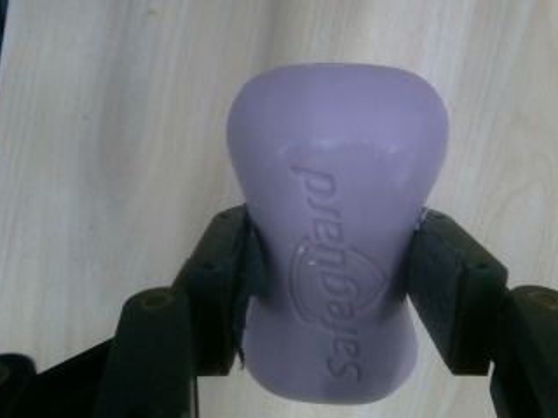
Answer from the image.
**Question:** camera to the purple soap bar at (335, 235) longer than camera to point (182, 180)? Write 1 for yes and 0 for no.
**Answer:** 0

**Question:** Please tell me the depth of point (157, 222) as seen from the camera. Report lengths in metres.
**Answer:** 0.186 metres

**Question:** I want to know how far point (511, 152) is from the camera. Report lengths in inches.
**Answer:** 7.2 inches

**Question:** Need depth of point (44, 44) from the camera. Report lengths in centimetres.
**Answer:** 17.6 centimetres

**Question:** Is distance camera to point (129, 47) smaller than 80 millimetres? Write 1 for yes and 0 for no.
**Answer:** 0

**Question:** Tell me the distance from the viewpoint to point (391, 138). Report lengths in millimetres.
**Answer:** 70 millimetres

